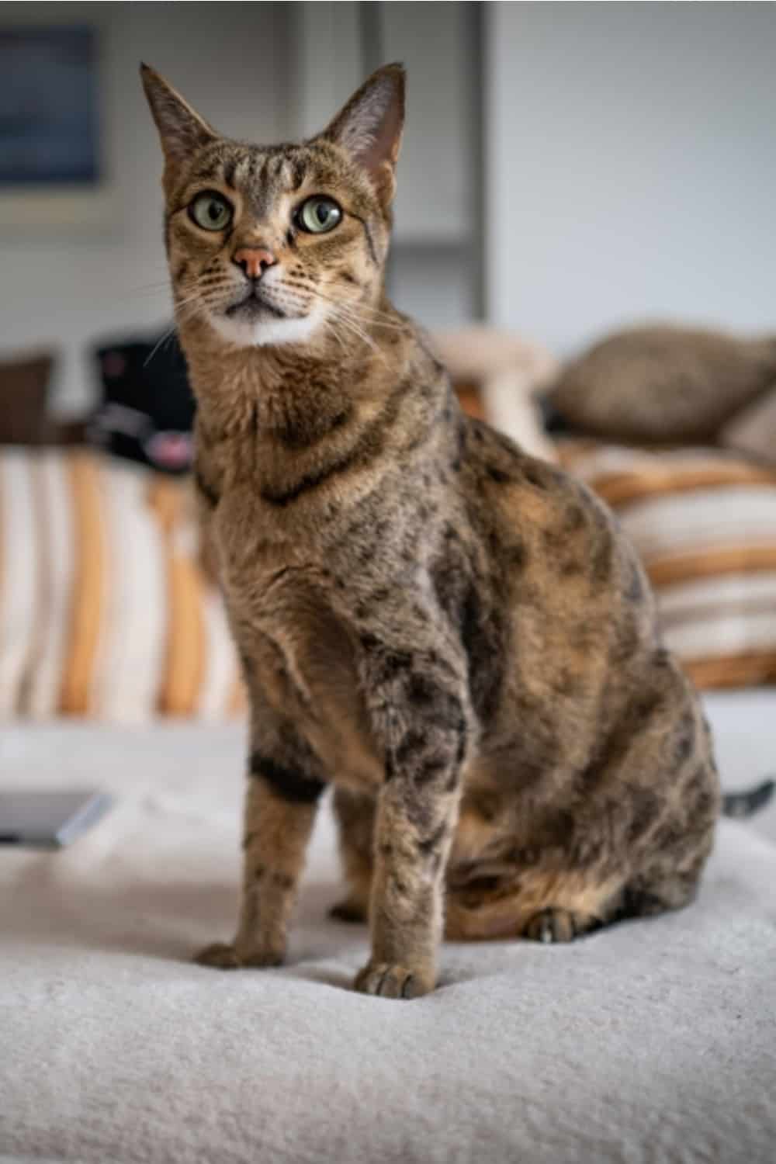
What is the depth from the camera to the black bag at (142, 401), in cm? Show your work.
Edges: (164, 331), (164, 473)
Actual span across the view ≈ 31.8 cm
Span in the image = 473 - 331 = 142 px
Focal length ≈ 1300 px
Distance from the camera = focal length · actual span / span in the image = 1300 · 31.8 / 142 = 291.1 cm
